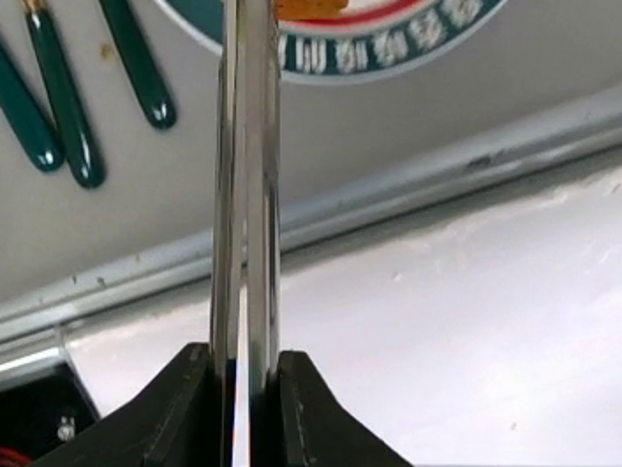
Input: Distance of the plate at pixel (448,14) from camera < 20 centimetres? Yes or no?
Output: No.
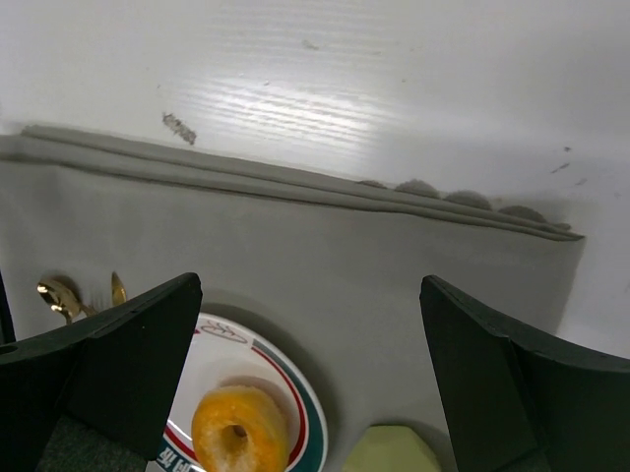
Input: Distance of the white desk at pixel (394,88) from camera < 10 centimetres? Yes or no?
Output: No.
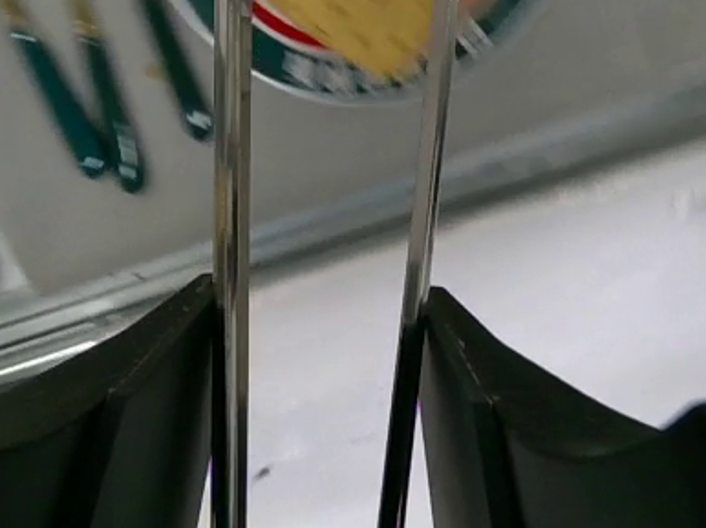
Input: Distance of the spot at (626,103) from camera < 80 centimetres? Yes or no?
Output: Yes.
